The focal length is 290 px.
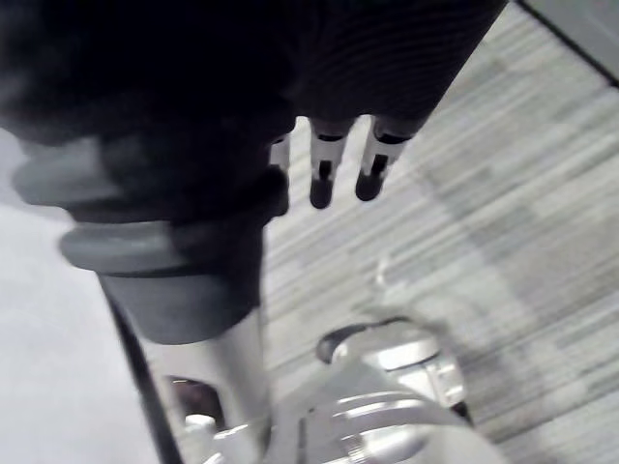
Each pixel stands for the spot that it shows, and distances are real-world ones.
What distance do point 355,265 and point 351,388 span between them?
386 millimetres

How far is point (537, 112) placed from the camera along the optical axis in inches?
21.02

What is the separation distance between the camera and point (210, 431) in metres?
0.117

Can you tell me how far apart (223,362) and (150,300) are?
1.41 inches

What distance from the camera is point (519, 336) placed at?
472mm

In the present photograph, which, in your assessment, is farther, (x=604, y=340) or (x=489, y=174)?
(x=489, y=174)

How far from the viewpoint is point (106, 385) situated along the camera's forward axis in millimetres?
585

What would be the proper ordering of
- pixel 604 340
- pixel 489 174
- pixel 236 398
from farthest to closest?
pixel 489 174 → pixel 604 340 → pixel 236 398

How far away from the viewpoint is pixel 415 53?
74 millimetres

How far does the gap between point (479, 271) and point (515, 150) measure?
23.5 centimetres

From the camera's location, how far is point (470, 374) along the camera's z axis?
0.484m

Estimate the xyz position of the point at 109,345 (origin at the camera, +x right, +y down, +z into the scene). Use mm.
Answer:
(-423, 224, 638)

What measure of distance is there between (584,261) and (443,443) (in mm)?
486

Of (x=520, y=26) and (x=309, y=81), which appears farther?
(x=520, y=26)

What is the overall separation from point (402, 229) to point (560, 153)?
296mm

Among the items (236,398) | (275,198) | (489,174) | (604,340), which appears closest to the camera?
(275,198)

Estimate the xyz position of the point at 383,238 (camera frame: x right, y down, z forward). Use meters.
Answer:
(0.161, -0.011, 0.578)

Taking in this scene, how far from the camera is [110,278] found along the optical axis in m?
0.062

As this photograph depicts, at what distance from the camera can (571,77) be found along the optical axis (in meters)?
0.526

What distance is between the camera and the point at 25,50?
37mm

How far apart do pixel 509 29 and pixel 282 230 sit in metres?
0.621

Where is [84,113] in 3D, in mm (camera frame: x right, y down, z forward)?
(-32, -19, 43)

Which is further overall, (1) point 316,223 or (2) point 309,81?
(1) point 316,223
